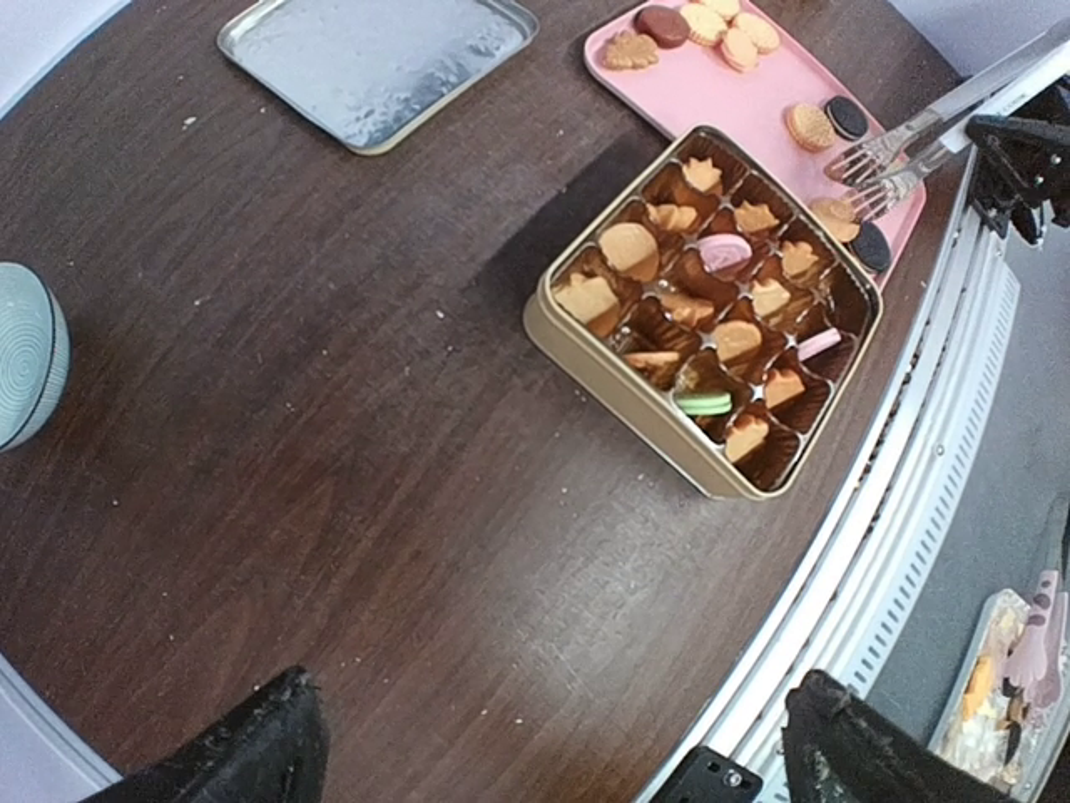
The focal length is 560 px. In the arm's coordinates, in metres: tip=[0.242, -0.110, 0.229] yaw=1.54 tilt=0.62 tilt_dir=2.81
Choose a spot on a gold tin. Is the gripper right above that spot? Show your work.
Gold tin: pixel (838, 296)
Where the gripper would land: (472, 573)
Error right in the picture ≈ 0.237 m
Error up in the picture ≈ 0.177 m
Picture right, in the arm's axes = (cos(yaw), sin(yaw)) = (cos(1.54), sin(1.54)) = (0.031, 1.000)
Picture up, in the arm's axes = (-sin(yaw), cos(yaw)) = (-1.000, 0.031)
Move = error right × picture right + error up × picture up = 0.237 × (0.031, 1.000) + 0.177 × (-1.000, 0.031) = (-0.170, 0.242) m
Goal = tip + move = (0.242, -0.110) + (-0.170, 0.242) = (0.072, 0.132) m
Distance to move = √((-0.170)² + 0.242²) = 0.296 m
Lined up (within 0.02 m)? 0.296 ≥ 0.02, so no
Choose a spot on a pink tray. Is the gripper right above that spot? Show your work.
Pink tray: pixel (689, 91)
Where the gripper would land: (472, 573)
Error right in the picture ≈ 0.153 m
Error up in the picture ≈ 0.359 m
Picture right, in the arm's axes = (cos(yaw), sin(yaw)) = (cos(1.54), sin(1.54)) = (0.031, 1.000)
Picture up, in the arm's axes = (-sin(yaw), cos(yaw)) = (-1.000, 0.031)
Move = error right × picture right + error up × picture up = 0.153 × (0.031, 1.000) + 0.359 × (-1.000, 0.031) = (-0.354, 0.164) m
Goal = tip + move = (0.242, -0.110) + (-0.354, 0.164) = (-0.112, 0.054) m
Distance to move = √((-0.354)² + 0.164²) = 0.390 m
Lined up (within 0.02 m)? 0.390 ≥ 0.02, so no
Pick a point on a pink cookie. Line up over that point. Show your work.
Pink cookie: pixel (723, 251)
Where the gripper would land: (472, 573)
Error right in the picture ≈ 0.143 m
Error up in the picture ≈ 0.192 m
Picture right, in the arm's axes = (cos(yaw), sin(yaw)) = (cos(1.54), sin(1.54)) = (0.031, 1.000)
Picture up, in the arm's axes = (-sin(yaw), cos(yaw)) = (-1.000, 0.031)
Move = error right × picture right + error up × picture up = 0.143 × (0.031, 1.000) + 0.192 × (-1.000, 0.031) = (-0.188, 0.149) m
Goal = tip + move = (0.242, -0.110) + (-0.188, 0.149) = (0.054, 0.039) m
Distance to move = √((-0.188)² + 0.149²) = 0.240 m
Lined up already (within 0.02 m)? 0.240 ≥ 0.02, so no
